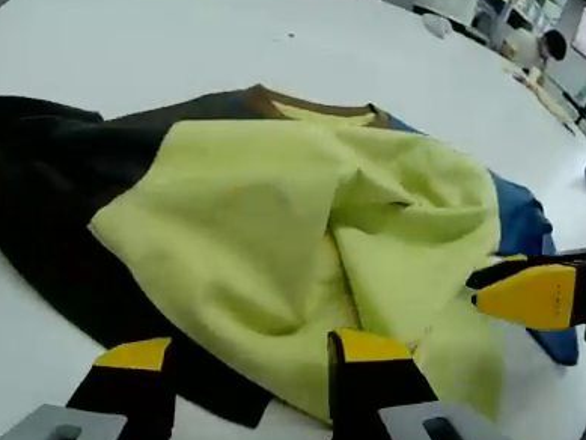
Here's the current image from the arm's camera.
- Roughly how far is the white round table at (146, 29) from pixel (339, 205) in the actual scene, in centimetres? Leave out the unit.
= 31.7
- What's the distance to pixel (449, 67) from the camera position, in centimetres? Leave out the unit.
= 59.1
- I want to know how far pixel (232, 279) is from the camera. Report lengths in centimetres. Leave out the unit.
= 13.1
